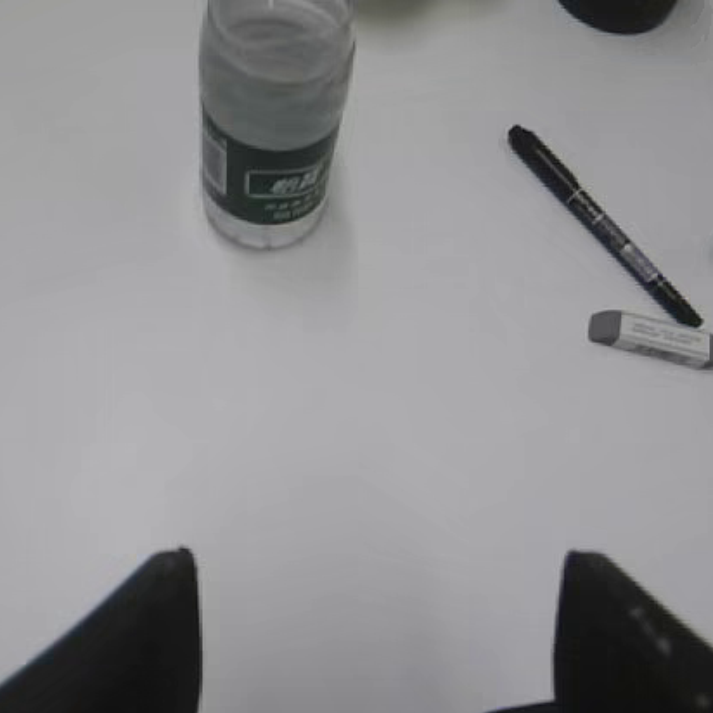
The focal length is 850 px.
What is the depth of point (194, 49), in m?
0.44
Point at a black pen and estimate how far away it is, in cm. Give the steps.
Position in the image: (525, 142)
Edge pixels: (511, 128), (695, 326)
Apparent size = √((695 − 511)² + (326 − 128)²) = 270 px
True size ≈ 13.8 cm
Distance = focal length × true size / apparent size = 850 × 13.8 / 270 = 43.4 cm
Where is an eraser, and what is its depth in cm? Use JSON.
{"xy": [632, 333], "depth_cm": 40.7}
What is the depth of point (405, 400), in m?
0.39
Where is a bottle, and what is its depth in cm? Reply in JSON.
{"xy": [276, 56], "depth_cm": 29.9}
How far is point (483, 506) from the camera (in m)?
0.37
